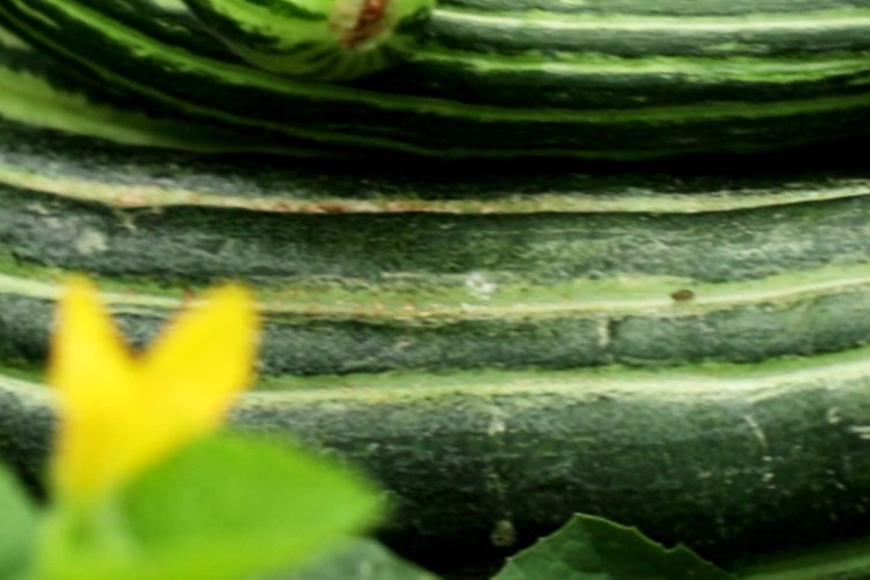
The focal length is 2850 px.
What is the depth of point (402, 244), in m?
0.636
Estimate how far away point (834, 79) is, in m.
0.630
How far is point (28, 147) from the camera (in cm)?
66.7
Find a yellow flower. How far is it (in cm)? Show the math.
Position in the image: (141, 385)
Endpoints: (55, 445), (255, 306)
Span in pixels = sqrt((255 - 55)^2 + (445 - 306)^2) = 244 px
True span: about 3.7 cm
Distance from the camera = focal length * true span / span in pixels = 2850 * 3.7 / 244 = 43.2 cm
